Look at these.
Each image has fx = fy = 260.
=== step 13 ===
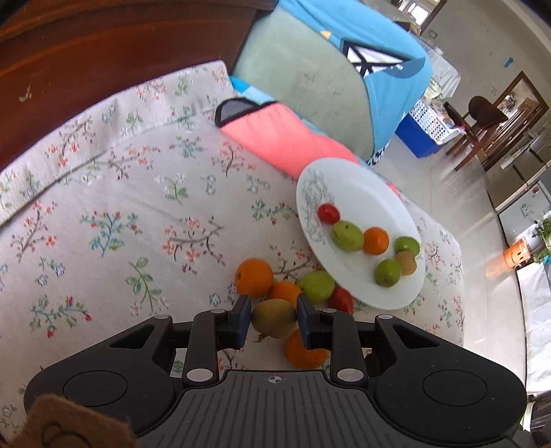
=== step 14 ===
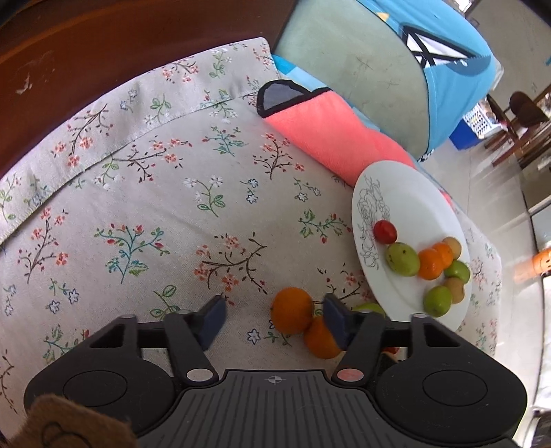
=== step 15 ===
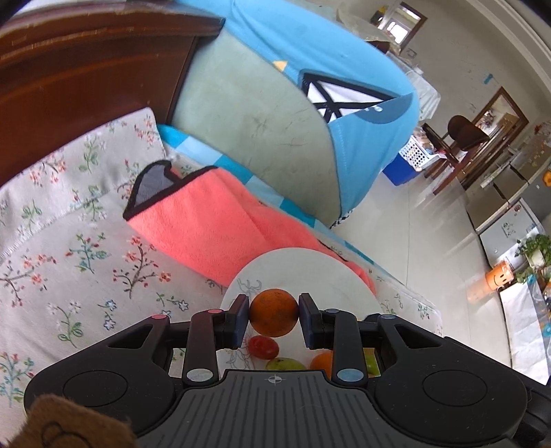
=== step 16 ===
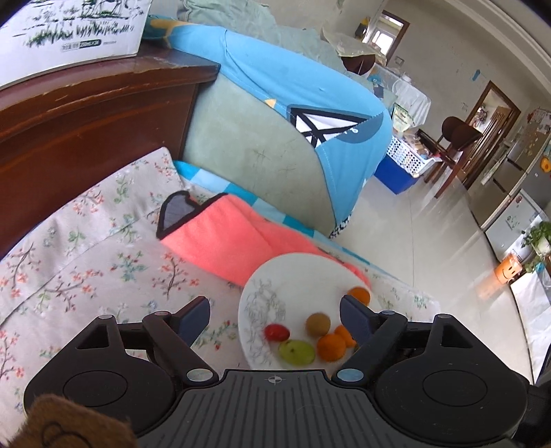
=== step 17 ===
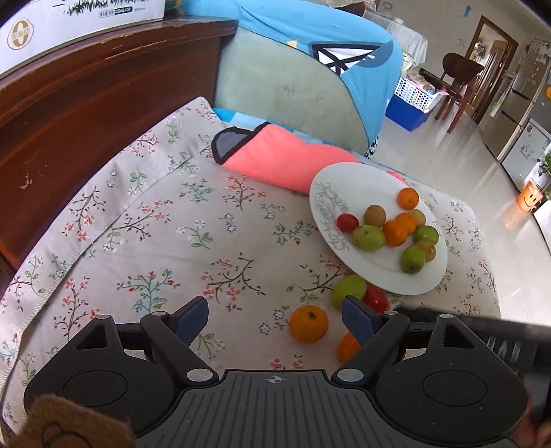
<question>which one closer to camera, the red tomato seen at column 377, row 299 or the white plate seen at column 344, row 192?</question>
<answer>the red tomato</answer>
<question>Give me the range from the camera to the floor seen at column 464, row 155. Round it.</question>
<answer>65 inches</answer>
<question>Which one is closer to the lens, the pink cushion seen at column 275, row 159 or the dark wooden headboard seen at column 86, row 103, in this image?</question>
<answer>the dark wooden headboard</answer>
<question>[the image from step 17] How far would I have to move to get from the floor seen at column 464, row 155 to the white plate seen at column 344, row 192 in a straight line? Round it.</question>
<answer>83 inches</answer>
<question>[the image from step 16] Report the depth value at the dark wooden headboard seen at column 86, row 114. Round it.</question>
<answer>7 inches</answer>
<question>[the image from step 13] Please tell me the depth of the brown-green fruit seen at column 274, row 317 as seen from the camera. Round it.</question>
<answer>5 inches</answer>
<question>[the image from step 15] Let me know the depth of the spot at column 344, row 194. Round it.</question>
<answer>13 inches</answer>
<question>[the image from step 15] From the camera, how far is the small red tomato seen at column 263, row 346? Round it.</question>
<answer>7 inches</answer>
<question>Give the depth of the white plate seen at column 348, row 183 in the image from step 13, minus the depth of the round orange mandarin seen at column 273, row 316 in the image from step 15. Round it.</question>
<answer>7 inches</answer>
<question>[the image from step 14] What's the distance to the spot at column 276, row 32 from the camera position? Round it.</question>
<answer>12 inches</answer>
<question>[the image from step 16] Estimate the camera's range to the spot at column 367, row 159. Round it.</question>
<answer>14 inches</answer>
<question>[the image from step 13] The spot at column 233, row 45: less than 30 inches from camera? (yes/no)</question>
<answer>yes</answer>
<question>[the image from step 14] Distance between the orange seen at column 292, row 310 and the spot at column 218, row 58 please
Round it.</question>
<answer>11 inches</answer>
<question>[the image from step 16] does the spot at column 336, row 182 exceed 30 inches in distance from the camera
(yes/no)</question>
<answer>no</answer>
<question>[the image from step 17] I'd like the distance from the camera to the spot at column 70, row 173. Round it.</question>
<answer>8 inches</answer>
